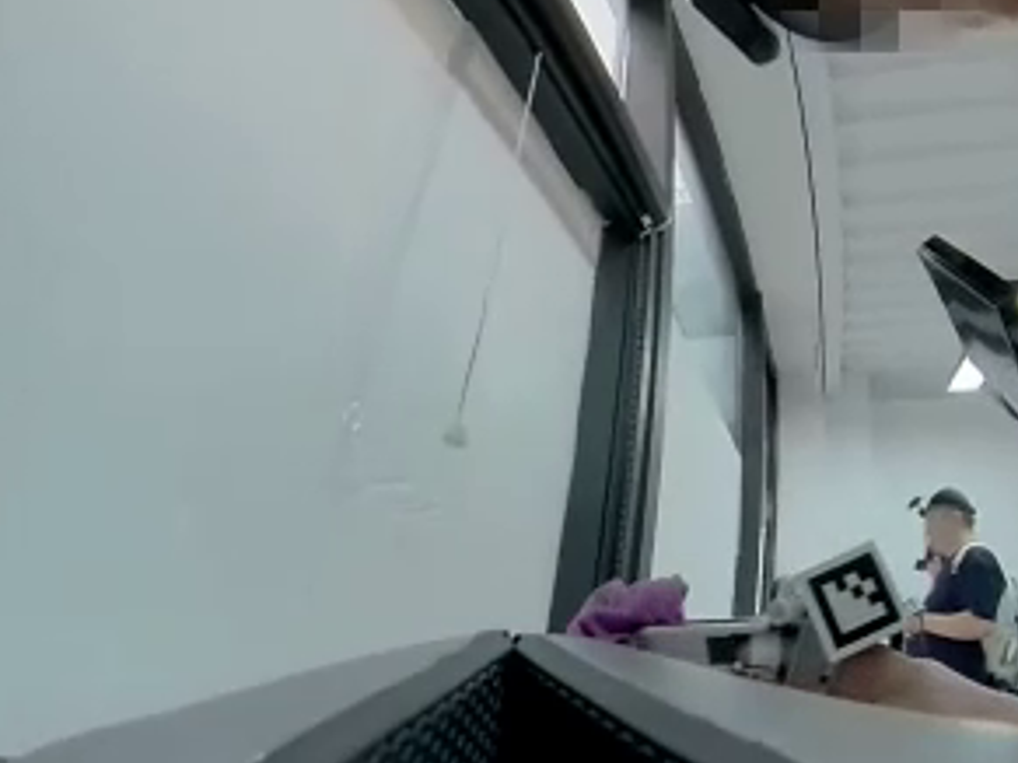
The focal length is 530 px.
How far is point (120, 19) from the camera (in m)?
0.232
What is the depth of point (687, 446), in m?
1.169
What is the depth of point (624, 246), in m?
0.813
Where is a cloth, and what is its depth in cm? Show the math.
Pixel: (624, 614)
Edge pixels: (578, 610), (683, 610)
Size in pixels = 683 − 578 = 105 px
True size ≈ 8.4 cm
Depth = focal length × true size ÷ size in pixels = 530 × 8.4 ÷ 105 = 42.4 cm
